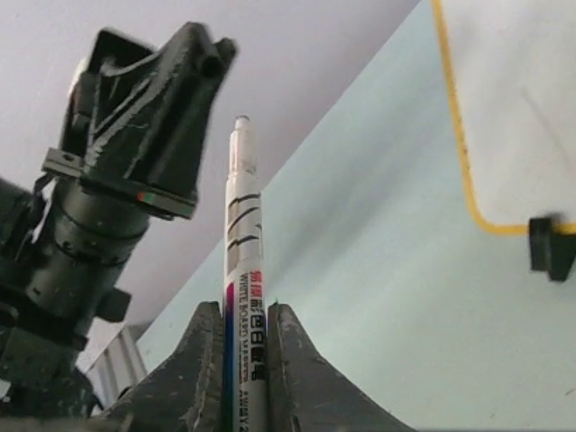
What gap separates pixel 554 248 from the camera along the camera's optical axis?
1.129 feet

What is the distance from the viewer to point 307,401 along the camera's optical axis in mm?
84

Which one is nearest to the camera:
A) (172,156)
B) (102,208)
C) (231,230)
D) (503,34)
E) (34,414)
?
(231,230)

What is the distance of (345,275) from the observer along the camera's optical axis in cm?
52.1

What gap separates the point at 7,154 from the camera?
725 mm

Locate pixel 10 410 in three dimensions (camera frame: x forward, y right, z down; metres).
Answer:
(0.422, -0.203, 0.142)

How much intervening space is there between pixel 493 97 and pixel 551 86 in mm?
37

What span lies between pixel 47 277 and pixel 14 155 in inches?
16.74

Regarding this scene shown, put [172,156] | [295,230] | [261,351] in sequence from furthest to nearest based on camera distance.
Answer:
[295,230] → [172,156] → [261,351]

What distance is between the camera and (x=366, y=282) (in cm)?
48.9

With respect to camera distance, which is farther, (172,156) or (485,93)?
(485,93)

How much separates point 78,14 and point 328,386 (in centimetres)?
73.8

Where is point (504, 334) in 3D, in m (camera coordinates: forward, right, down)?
(0.355, 0.125, 0.069)

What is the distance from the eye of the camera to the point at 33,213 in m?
0.362

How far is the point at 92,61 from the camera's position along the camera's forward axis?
0.389 m

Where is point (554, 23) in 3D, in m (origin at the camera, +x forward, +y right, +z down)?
(0.331, 0.139, -0.101)

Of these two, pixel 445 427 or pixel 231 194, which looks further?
pixel 445 427

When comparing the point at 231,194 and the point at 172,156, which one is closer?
the point at 231,194

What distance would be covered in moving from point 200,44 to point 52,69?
531 millimetres

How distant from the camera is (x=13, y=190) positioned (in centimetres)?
36.2

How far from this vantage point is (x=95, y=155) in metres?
0.288

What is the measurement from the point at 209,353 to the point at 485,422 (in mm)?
265

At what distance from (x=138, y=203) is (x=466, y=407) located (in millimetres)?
212
